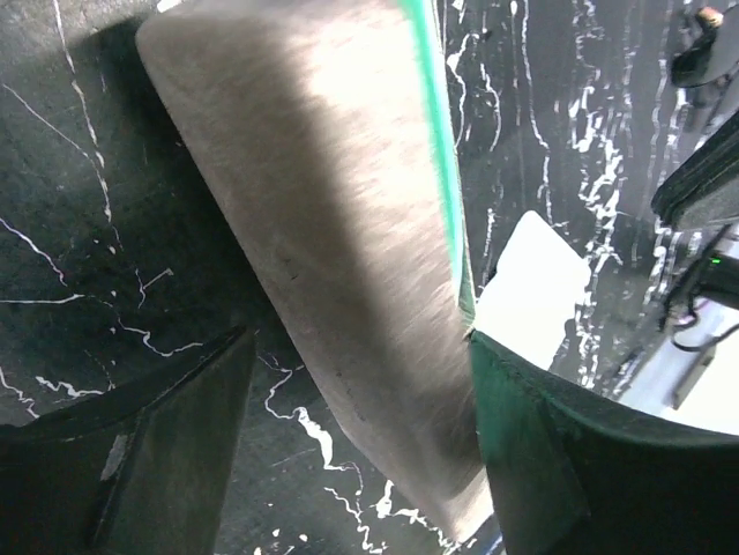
Prompt: In terms of depth, which comes first from the camera: the spot at pixel 508,335 or the spot at pixel 448,450? Use a full sentence.
Response: Of the spot at pixel 508,335 and the spot at pixel 448,450, the shallower in depth is the spot at pixel 448,450.

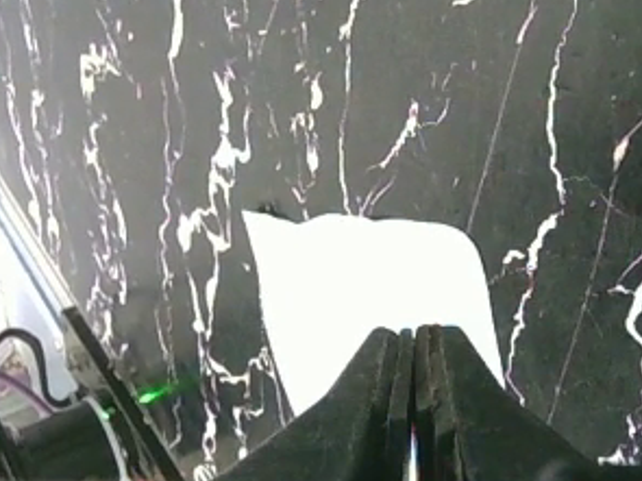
Prompt: In terms of depth, which comes first from the camera: the spot at pixel 403,151 or the spot at pixel 51,410? Use a full sentence.
Response: Of the spot at pixel 403,151 and the spot at pixel 51,410, the shallower in depth is the spot at pixel 403,151.

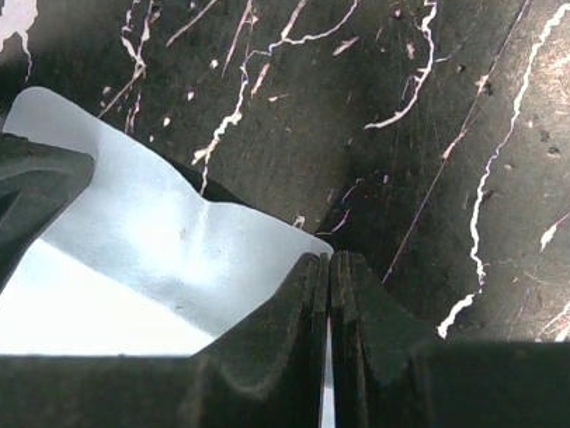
Prompt: In terms of depth, which comes first from the camera: the spot at pixel 236,10 or the spot at pixel 16,66? Use a full sentence.
Response: Of the spot at pixel 236,10 and the spot at pixel 16,66, the shallower in depth is the spot at pixel 236,10.

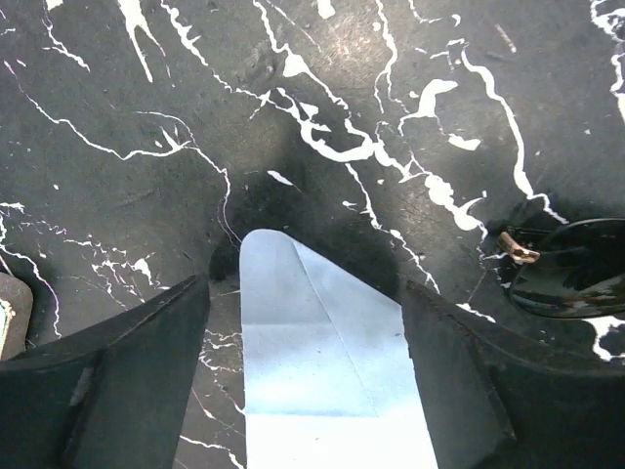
Prompt: In terms of depth, which comes first from the camera: the spot at pixel 297,307 or the spot at pixel 118,94? Use a full sentence.
Response: Of the spot at pixel 297,307 and the spot at pixel 118,94, the shallower in depth is the spot at pixel 118,94.

